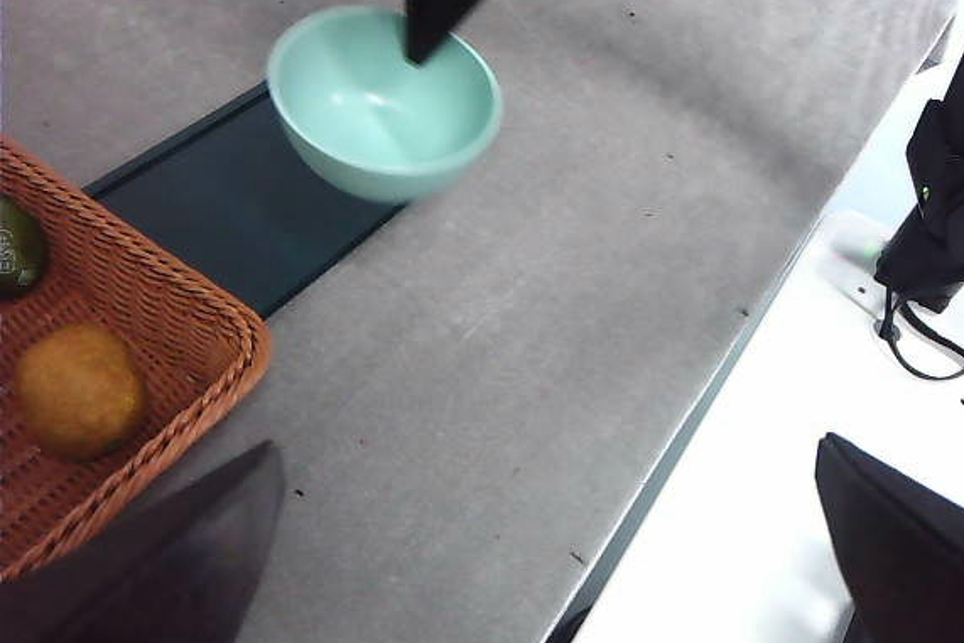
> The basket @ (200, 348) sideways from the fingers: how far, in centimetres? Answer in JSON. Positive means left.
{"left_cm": 20.2}
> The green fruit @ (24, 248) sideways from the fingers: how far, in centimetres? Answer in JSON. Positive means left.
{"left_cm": 30.3}
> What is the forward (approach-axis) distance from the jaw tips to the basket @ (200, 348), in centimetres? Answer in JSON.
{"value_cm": 29.0}
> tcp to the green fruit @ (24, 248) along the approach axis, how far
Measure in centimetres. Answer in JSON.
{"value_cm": 31.2}
